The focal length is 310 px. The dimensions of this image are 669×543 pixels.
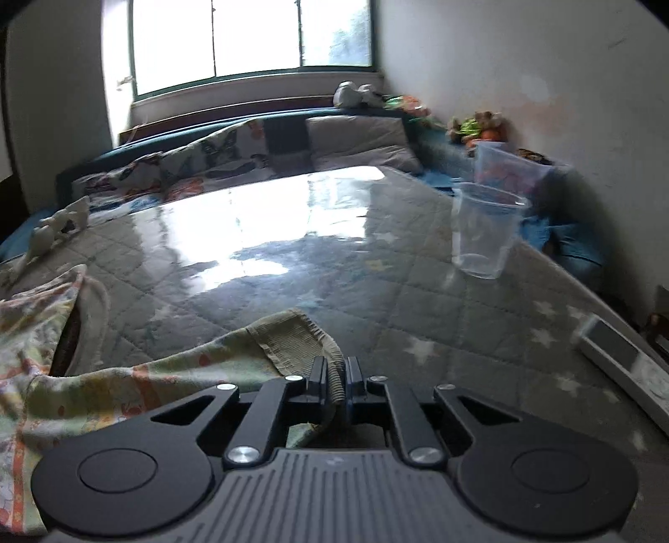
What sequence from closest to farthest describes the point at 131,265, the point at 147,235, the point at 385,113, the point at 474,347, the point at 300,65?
the point at 474,347
the point at 131,265
the point at 147,235
the point at 385,113
the point at 300,65

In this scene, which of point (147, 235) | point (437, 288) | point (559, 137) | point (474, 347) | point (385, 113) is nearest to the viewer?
point (474, 347)

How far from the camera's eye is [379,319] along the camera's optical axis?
0.227 m

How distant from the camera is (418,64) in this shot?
5.751 ft

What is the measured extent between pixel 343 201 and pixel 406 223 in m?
0.107

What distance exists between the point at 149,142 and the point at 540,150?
2.038 metres

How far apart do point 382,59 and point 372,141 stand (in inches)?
48.56

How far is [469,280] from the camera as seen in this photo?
26.5cm

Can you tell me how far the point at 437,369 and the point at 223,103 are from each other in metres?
2.393

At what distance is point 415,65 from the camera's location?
5.852 feet

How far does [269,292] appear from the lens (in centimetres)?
25.9

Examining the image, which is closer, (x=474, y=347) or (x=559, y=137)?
(x=474, y=347)

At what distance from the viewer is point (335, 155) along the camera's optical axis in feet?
5.350

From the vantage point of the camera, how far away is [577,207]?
1.055 meters

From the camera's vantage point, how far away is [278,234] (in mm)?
349

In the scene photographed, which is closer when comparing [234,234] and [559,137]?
[234,234]

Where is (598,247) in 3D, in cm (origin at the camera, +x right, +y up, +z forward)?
(107.4, 17.1, 92.1)

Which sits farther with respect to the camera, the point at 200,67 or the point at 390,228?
the point at 200,67

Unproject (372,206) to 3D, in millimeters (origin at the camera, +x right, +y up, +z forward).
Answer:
(50, 112, 408)

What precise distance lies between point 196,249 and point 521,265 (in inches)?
14.04

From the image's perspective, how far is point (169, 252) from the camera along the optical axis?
328 mm

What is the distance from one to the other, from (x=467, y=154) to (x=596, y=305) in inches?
56.61

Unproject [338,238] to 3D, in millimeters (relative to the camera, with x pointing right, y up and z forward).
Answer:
(4, 55, 334)
